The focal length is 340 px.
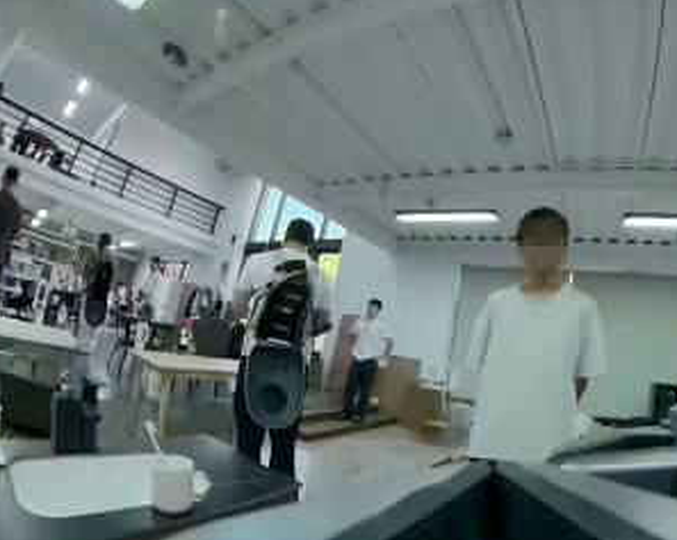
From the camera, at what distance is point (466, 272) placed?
4756 mm

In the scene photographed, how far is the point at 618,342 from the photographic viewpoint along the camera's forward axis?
3.134m

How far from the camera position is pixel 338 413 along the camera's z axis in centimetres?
422.3

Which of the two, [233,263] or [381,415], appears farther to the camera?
[233,263]

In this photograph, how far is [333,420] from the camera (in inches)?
163.26

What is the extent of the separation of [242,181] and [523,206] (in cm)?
549.7

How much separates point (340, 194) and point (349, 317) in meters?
2.147

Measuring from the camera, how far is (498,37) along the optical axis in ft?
5.162

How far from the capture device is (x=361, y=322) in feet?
14.392

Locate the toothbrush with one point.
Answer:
(151, 434)

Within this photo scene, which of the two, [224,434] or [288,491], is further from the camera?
[224,434]

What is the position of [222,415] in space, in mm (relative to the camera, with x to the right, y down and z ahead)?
(-1194, 1364, 3387)

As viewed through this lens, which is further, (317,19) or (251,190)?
(251,190)

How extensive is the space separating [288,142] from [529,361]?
10.214ft

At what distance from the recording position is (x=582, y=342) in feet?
3.019

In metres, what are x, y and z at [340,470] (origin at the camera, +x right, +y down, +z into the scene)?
(-0.083, 1.718, 2.822)

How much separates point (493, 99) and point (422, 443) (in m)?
3.635

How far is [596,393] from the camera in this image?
319.5cm
